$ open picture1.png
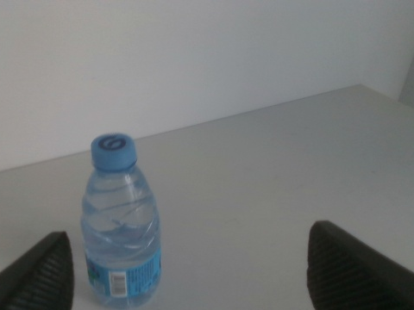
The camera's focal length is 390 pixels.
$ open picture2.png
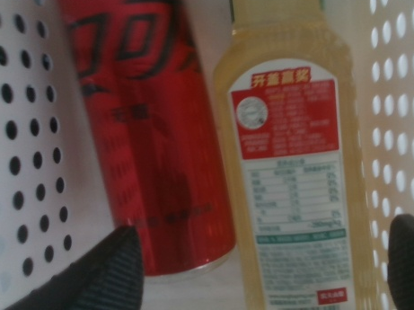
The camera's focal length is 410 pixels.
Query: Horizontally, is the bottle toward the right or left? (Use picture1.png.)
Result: left
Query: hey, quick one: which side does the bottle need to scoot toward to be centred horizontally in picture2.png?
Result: left
